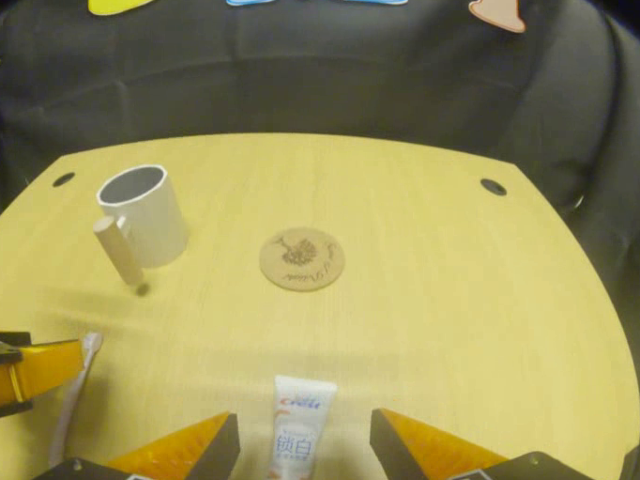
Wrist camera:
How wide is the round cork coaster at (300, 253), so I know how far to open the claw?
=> 8.8 centimetres
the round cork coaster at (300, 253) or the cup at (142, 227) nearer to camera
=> The cup
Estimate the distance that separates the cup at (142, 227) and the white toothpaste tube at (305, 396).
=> 22.0 centimetres
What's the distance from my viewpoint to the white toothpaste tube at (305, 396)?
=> 19.5 centimetres
